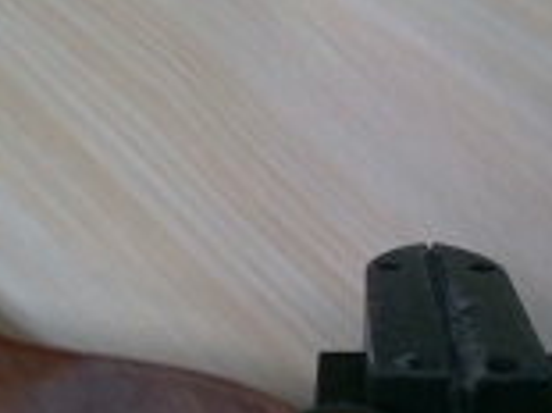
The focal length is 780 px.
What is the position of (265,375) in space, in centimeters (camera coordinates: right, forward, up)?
(-0.2, 13.0, -2.9)

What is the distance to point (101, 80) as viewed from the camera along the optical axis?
0.16 meters

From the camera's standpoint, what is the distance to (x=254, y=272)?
137mm

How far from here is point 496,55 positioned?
144 mm

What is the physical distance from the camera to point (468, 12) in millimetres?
149

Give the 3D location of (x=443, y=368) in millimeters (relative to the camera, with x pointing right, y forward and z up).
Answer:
(17, 75, -16)

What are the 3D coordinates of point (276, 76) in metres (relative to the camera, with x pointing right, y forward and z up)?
(0.000, 0.151, 0.025)

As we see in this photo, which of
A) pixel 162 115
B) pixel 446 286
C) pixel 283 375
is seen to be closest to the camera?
pixel 446 286

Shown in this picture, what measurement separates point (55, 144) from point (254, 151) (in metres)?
0.04

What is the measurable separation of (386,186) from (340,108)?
0.060 feet

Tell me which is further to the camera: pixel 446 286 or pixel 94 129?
pixel 94 129

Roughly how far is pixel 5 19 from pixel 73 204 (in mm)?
46

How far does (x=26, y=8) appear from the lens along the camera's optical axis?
16.8 cm

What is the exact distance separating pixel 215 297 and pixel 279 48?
5.1 cm

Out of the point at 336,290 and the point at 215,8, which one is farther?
the point at 215,8

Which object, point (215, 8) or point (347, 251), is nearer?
point (347, 251)

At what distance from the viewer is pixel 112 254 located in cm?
14.3

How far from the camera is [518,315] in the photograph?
0.270 ft

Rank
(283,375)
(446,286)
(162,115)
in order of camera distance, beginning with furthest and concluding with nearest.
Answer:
(162,115) > (283,375) > (446,286)

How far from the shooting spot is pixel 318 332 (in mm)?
131

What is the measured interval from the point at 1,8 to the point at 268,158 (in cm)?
6.8

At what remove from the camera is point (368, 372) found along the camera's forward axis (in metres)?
0.08

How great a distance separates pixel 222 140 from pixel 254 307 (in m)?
0.03
